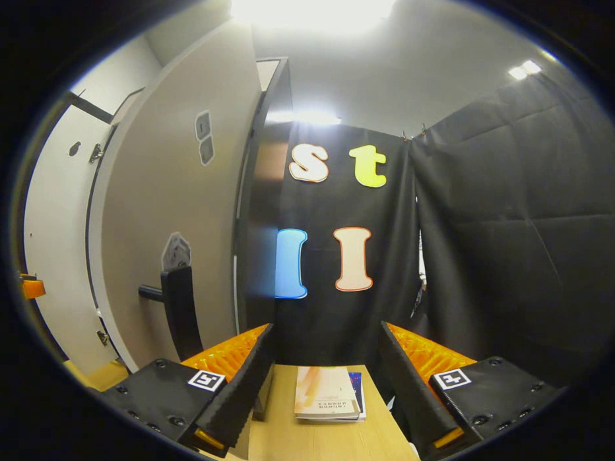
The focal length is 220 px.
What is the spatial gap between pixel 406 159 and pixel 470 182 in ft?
1.651

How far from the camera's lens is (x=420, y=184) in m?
0.893

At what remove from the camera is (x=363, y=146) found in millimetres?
968

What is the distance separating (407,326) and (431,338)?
0.646ft

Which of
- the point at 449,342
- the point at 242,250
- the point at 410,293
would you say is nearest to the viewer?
the point at 242,250

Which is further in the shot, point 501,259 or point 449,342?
point 449,342

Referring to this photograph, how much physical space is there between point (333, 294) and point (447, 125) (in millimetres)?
983

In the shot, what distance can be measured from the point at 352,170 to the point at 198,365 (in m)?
0.983

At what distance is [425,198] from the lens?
84.9 cm

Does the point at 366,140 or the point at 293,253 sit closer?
the point at 293,253

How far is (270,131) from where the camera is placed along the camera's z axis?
364 millimetres

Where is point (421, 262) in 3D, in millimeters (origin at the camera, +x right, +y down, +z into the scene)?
(549, 173, 898)

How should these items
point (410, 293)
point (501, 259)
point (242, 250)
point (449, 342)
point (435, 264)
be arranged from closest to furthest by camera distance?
1. point (242, 250)
2. point (501, 259)
3. point (449, 342)
4. point (435, 264)
5. point (410, 293)

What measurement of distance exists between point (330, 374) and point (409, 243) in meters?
0.741

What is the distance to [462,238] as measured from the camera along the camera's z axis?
585 mm

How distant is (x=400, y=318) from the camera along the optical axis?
876mm

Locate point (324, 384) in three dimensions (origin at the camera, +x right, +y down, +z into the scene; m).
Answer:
(0.041, 0.565, 0.503)

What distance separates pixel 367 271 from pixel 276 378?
672 mm

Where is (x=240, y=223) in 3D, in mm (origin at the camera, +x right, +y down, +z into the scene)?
(-104, -13, 313)

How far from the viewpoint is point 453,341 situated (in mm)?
527

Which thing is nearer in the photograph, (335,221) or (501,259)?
(501,259)

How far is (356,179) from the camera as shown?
3.058 feet

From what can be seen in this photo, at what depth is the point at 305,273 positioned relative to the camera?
32.46 inches
